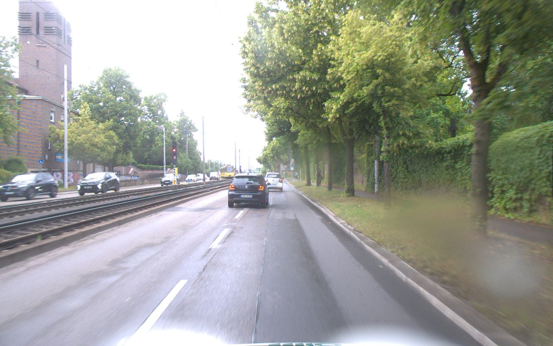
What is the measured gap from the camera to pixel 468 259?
6968 millimetres

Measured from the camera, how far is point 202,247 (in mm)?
9306

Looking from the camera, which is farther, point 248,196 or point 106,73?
point 106,73

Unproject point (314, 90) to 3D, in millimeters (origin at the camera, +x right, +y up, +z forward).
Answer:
(1452, 3300, 20276)

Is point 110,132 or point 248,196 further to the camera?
point 110,132

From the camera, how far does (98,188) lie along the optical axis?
33.0m

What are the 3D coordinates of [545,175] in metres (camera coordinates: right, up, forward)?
(7.30, -0.13, 12.85)

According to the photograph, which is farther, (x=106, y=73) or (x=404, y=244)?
(x=106, y=73)

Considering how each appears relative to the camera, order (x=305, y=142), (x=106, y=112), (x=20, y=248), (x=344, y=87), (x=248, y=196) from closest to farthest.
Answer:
1. (x=20, y=248)
2. (x=248, y=196)
3. (x=344, y=87)
4. (x=305, y=142)
5. (x=106, y=112)

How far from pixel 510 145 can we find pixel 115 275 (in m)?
12.2

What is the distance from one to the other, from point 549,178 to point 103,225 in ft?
38.9

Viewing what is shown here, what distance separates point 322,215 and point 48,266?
33.4 ft

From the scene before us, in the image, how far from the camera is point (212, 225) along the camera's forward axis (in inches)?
511

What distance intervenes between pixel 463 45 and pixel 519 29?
3.87 metres

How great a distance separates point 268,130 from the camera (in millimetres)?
45078

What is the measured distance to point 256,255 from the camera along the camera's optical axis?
836 cm

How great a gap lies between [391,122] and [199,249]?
12859 mm

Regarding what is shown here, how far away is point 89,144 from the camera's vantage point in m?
51.5

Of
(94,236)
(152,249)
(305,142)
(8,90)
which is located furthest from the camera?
(8,90)

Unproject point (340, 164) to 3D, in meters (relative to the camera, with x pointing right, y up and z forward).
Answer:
(5.66, 0.48, 44.75)

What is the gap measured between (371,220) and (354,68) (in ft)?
20.0

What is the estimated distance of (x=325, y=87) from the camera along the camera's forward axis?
2039 cm

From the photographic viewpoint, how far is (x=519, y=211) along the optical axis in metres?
13.8
